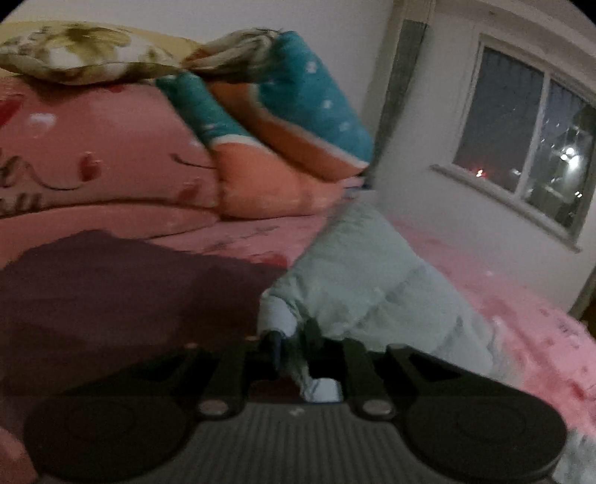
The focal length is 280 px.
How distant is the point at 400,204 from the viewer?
2.10 m

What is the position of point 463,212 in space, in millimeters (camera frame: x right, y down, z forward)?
(1313, -399, 1827)

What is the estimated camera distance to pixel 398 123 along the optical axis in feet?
6.36

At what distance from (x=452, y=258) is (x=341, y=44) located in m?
1.47

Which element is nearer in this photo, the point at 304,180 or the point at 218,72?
the point at 218,72

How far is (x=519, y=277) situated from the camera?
5.358ft

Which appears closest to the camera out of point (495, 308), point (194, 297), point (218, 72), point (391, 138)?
point (194, 297)

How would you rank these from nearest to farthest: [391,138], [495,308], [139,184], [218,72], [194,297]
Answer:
[194,297]
[139,184]
[218,72]
[495,308]
[391,138]

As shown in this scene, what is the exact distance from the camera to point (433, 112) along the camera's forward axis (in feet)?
5.78

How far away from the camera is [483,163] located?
1.70m

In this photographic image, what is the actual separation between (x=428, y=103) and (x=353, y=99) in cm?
62.1

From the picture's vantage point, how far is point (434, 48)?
153.7cm

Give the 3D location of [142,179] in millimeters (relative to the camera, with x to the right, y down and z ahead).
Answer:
(-244, -137, 387)

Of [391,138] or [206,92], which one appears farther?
[391,138]

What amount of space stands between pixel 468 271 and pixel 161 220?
1010 mm

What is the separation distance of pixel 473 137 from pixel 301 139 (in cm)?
194.4

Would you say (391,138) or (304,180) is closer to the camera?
(304,180)

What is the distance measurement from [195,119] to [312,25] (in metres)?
1.18

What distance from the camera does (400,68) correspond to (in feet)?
5.53

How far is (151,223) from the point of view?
0.45 meters

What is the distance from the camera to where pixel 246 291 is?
12.77 inches

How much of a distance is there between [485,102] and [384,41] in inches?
37.78

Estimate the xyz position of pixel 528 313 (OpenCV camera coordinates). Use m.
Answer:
(0.824, 0.173, 0.699)
